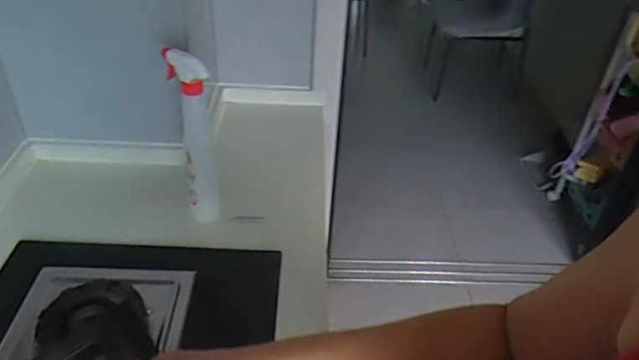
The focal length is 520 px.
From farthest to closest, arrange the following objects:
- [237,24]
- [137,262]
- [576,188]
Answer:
[576,188] > [237,24] > [137,262]

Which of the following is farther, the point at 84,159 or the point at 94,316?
the point at 84,159

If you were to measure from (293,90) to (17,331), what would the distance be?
2.514 feet

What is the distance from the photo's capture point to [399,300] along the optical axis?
192.0cm

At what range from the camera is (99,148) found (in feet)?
3.35

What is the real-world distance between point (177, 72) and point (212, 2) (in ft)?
1.32

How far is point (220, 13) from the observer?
1149mm

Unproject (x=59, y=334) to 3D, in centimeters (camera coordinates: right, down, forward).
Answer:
(-34.0, 20.2, 68.8)

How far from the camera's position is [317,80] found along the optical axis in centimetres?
132.3

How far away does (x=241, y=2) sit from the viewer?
1.12 metres

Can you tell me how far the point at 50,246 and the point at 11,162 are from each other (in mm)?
273

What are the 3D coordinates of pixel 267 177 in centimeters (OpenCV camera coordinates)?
(-15.8, -0.9, 158.7)

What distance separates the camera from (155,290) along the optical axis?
77.4 cm

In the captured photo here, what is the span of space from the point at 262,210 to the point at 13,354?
1017 mm

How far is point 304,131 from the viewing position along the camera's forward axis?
139.7cm

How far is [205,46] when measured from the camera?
1.20 meters

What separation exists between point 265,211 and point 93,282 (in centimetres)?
92.4

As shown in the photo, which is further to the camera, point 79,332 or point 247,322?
point 247,322

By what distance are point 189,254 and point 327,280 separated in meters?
1.04

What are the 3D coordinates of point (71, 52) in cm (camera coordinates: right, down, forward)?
(-44.6, -23.0, 94.5)

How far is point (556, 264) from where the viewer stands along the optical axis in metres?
2.00

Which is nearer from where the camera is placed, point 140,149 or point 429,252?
point 140,149

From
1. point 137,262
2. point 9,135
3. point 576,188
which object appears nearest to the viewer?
point 137,262
